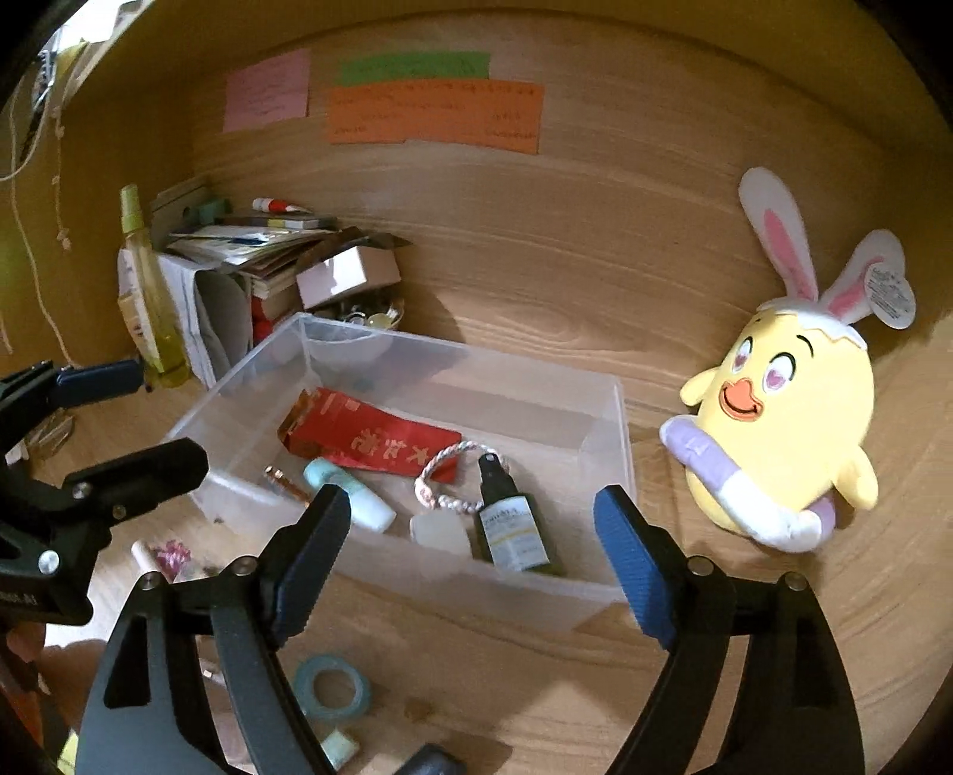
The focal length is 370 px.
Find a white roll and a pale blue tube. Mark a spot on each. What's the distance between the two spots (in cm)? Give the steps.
White roll: pixel (441, 531), depth: about 18.7 cm
Pale blue tube: pixel (368, 508), depth: about 21.6 cm
Difference in the image plane: about 4.8 cm
Depth difference = 21.6 - 18.7 = 2.9 cm
Straight-line distance = sqrt(difference in the image plane^2 + depth difference^2) = sqrt(4.8^2 + 2.9^2) = 5.6 cm
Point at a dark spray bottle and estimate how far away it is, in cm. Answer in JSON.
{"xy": [513, 525], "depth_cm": 18.9}
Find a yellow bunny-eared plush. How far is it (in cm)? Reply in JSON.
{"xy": [787, 418], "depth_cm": 16.3}
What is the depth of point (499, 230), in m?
0.30
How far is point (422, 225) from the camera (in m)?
0.32
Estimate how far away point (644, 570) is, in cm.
7.3
